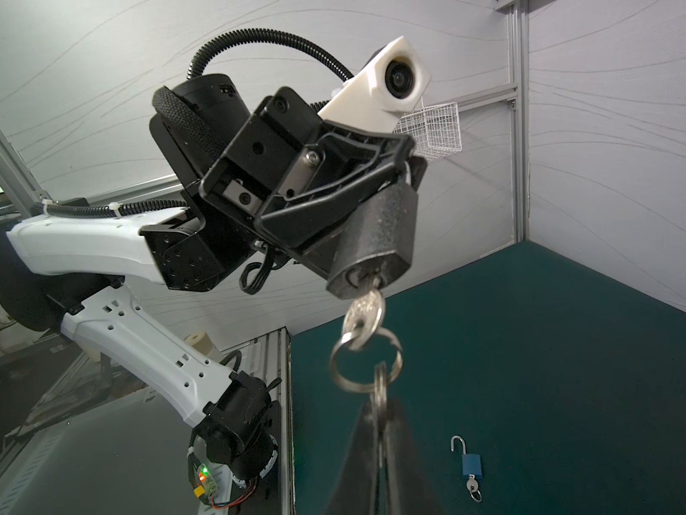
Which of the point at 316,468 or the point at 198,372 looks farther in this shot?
the point at 316,468

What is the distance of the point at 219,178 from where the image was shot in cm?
15.5

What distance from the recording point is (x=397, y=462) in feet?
0.215

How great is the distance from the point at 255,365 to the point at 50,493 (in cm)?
34.7

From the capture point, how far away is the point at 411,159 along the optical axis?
104mm

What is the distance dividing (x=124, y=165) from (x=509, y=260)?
886 mm

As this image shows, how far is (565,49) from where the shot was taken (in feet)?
1.726

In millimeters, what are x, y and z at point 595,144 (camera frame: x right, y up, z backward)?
(523, 219, -526)

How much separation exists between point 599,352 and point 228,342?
2.589 feet

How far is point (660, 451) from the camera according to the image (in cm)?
31.2

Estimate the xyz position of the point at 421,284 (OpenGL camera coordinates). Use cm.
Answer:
(21.8, -6.8, -76.5)

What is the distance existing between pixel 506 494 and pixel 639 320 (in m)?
0.398

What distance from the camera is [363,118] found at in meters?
0.184

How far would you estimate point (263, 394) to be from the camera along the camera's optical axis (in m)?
0.443

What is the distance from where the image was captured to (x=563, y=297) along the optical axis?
1.858 feet

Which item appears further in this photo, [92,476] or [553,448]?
[92,476]

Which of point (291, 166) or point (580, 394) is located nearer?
point (291, 166)
